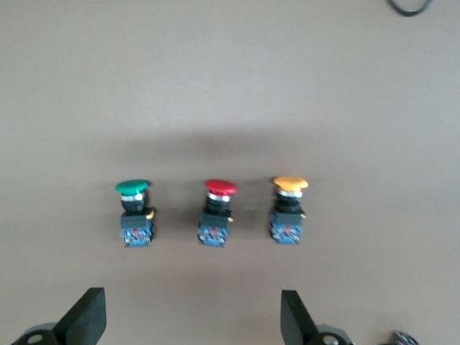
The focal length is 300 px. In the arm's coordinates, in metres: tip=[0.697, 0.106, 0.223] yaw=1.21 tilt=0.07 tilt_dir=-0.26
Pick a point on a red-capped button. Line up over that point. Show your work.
Red-capped button: at (218, 187)
Where the gripper would land: (204, 203)
Offset right in the image: about 0.016 m
Offset up in the image: about 0.024 m
Image right, in the arm's axes = (cos(yaw), sin(yaw)) = (cos(1.21), sin(1.21)) = (0.353, 0.936)
Image up, in the arm's axes = (-sin(yaw), cos(yaw)) = (-0.936, 0.353)
Move = offset right * image right + offset up * image up = 0.016 * (0.353, 0.936) + 0.024 * (-0.936, 0.353) = (-0.017, 0.023) m
New position = tip + move = (0.697, 0.106) + (-0.017, 0.023) = (0.680, 0.129) m
Length of the move = sqrt((-0.017)^2 + 0.023^2) = 0.029 m
Already lined up (within 0.02 m)? 0.029 >= 0.02, so no
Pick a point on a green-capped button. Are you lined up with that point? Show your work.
Green-capped button: at (133, 187)
Where the gripper would land: (204, 203)
Offset right in the image: about -0.083 m
Offset up in the image: about 0.025 m
Image right, in the arm's axes = (cos(yaw), sin(yaw)) = (cos(1.21), sin(1.21)) = (0.353, 0.936)
Image up, in the arm's axes = (-sin(yaw), cos(yaw)) = (-0.936, 0.353)
Move = offset right * image right + offset up * image up = -0.083 * (0.353, 0.936) + 0.025 * (-0.936, 0.353) = (-0.053, -0.069) m
New position = tip + move = (0.697, 0.106) + (-0.053, -0.069) = (0.644, 0.037) m
Length of the move = sqrt((-0.053)^2 + (-0.069)^2) = 0.087 m
Lined up (within 0.02 m)? 0.087 >= 0.02, so no
